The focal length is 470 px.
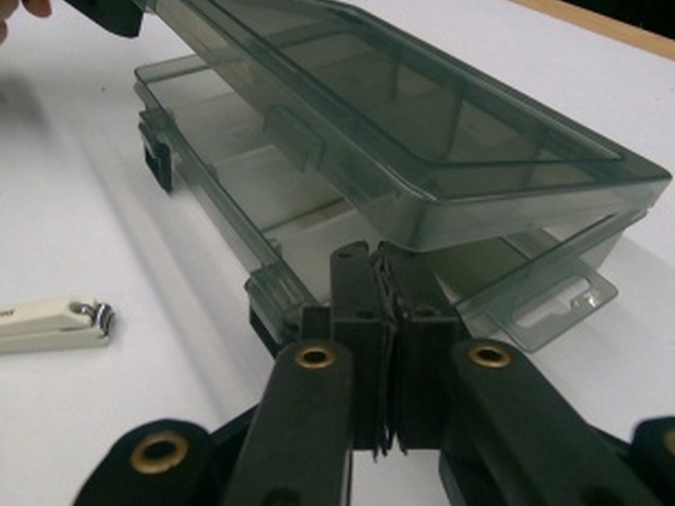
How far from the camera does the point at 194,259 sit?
197 millimetres

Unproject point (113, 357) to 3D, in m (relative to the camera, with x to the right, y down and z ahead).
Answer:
(-0.078, 0.036, 0.163)

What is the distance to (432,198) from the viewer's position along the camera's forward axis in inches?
3.76

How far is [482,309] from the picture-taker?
0.13 m

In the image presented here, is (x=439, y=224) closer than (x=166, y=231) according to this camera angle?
Yes

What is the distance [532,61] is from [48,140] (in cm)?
31.9

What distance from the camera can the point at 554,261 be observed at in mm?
146

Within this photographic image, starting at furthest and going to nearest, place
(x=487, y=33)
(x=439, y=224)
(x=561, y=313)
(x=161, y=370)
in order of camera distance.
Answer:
(x=487, y=33)
(x=161, y=370)
(x=561, y=313)
(x=439, y=224)

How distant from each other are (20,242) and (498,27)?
369 mm

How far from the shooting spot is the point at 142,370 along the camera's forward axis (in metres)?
0.16

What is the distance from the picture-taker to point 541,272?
143mm

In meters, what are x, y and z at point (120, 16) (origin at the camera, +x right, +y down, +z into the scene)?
(-0.100, -0.109, 0.213)

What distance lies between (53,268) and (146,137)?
69 mm

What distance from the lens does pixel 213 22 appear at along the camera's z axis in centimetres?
17.5

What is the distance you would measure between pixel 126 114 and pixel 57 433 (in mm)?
196

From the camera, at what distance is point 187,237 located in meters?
0.21

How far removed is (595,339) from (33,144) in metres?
0.29

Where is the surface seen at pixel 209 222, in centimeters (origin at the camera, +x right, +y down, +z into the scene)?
(-5.8, -1.4, 21.2)

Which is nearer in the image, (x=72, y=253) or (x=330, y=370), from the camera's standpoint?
(x=330, y=370)

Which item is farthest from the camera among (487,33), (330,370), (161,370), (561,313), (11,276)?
(487,33)

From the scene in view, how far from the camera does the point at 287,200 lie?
21.4 centimetres

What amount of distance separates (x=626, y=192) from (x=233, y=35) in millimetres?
145

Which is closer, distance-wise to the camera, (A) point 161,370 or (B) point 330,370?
(B) point 330,370
